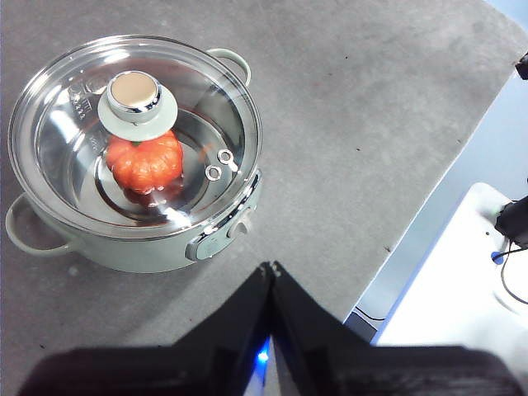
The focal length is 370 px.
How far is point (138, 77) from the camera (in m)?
0.339
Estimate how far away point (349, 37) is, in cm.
68.0
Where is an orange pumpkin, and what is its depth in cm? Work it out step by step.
Location: (143, 167)
Edges: (108, 167), (182, 159)
Size in pixels = sqrt((182 - 108)^2 + (167 - 159)^2) = 74 px
Physical size ≈ 7.8 cm
Distance = focal length * physical size / size in pixels = 370 * 7.8 / 74 = 39.0 cm
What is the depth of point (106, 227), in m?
0.339
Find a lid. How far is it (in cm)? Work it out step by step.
Location: (134, 134)
Edges: (9, 137), (260, 137)
Size in pixels = 260 - 9 = 251 px
Physical size ≈ 24.2 cm
Distance = focal length * physical size / size in pixels = 370 * 24.2 / 251 = 35.7 cm
